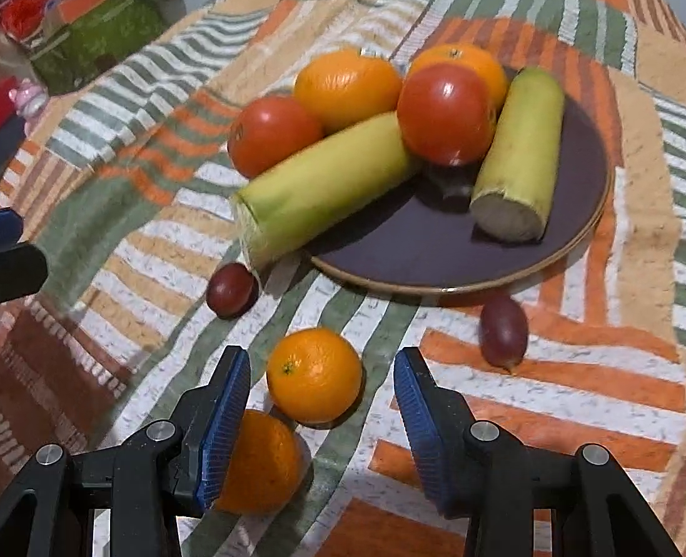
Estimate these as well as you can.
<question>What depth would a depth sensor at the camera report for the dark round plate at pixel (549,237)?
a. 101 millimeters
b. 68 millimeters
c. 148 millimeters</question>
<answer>c</answer>
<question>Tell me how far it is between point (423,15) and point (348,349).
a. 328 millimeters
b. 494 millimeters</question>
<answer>a</answer>
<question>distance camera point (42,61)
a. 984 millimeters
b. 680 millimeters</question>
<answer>a</answer>
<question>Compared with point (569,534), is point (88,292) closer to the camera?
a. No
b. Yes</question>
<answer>a</answer>
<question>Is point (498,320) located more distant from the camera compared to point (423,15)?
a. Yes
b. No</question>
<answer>b</answer>
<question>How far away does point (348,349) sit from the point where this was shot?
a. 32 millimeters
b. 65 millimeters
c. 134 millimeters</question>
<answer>c</answer>
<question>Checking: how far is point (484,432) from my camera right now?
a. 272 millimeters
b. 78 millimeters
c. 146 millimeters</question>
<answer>b</answer>
